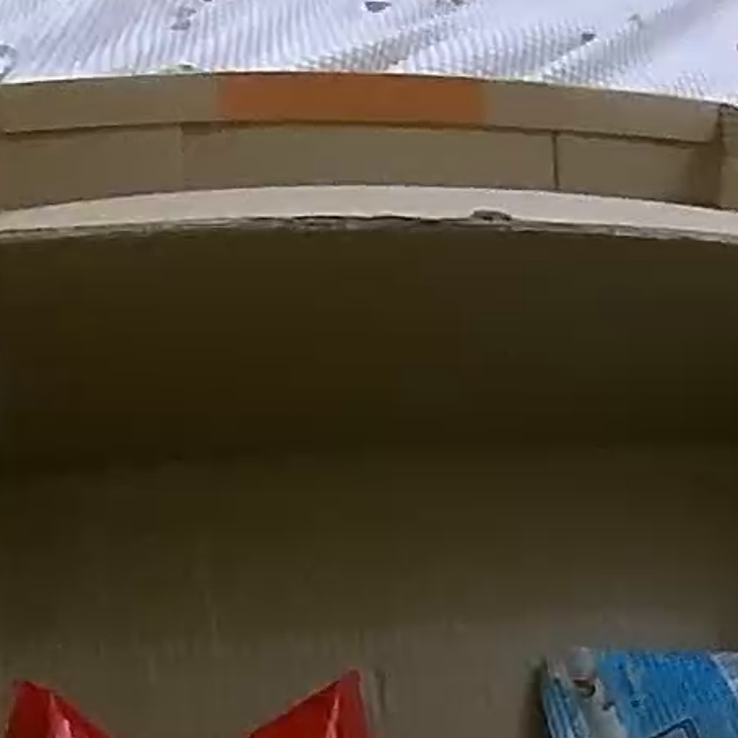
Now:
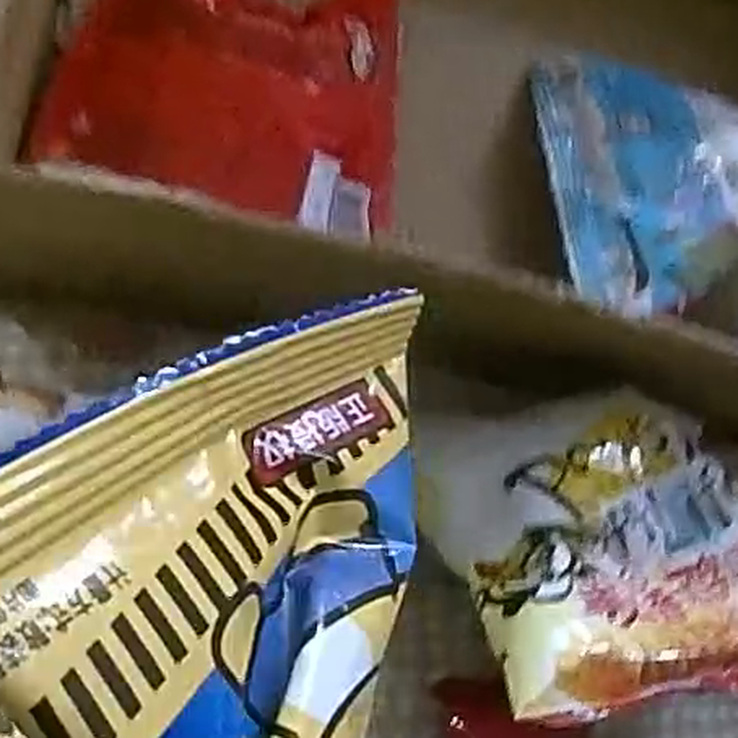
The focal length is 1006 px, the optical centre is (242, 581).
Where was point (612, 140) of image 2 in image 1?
out of view
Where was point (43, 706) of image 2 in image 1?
moved
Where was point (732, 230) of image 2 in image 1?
out of view
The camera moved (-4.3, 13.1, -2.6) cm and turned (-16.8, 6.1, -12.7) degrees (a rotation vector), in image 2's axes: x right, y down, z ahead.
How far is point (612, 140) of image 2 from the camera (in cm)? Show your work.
Same point in image 1: out of view, so can't triangulate
Depth ≈ 26.9 cm
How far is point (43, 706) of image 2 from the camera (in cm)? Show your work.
Same point in image 1: it moved, so can't triangulate
Depth ≈ 9.0 cm
